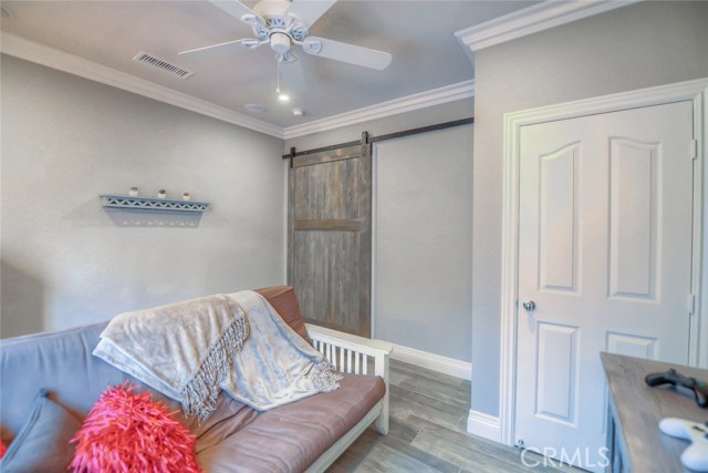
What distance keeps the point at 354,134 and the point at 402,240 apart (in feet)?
4.52

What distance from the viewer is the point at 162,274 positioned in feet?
9.62

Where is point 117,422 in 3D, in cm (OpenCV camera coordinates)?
(-83, 65, 104)

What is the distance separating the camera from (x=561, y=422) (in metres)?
1.75

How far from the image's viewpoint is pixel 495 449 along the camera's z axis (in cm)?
187

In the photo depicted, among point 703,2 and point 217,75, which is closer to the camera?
point 703,2

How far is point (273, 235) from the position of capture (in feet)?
13.1

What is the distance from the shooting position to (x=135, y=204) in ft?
8.82

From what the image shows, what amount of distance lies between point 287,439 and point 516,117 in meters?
2.19

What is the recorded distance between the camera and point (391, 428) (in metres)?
2.06

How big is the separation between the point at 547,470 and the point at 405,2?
2839 millimetres

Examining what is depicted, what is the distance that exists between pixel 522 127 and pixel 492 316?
3.98ft

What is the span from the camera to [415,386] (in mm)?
2645

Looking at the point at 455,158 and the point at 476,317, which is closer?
the point at 476,317

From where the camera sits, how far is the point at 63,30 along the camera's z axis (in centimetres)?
204

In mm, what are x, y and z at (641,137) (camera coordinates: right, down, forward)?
(1514, -519, 1565)

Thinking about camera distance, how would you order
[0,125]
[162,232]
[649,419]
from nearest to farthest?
1. [649,419]
2. [0,125]
3. [162,232]

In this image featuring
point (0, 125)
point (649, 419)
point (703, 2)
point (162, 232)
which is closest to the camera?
point (649, 419)

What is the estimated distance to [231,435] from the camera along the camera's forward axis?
1.43 m

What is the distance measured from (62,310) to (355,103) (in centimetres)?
319

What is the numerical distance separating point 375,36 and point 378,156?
1359 millimetres

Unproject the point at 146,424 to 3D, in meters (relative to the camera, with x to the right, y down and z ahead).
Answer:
(-0.76, 0.68, 1.08)

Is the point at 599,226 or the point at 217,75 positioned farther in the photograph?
the point at 217,75
